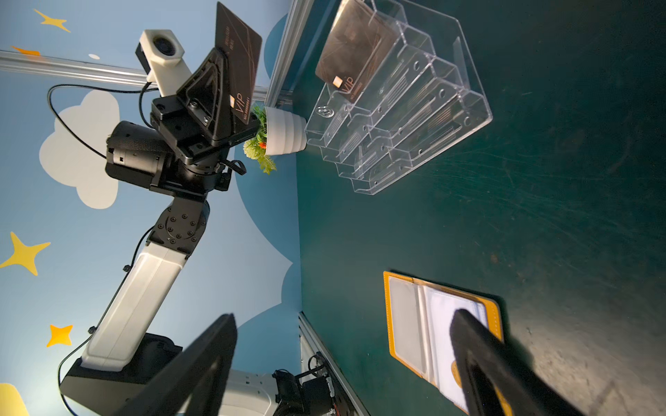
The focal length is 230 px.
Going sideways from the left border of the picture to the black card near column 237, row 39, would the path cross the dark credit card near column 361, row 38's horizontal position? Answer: no
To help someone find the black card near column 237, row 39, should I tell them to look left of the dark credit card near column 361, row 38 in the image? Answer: yes
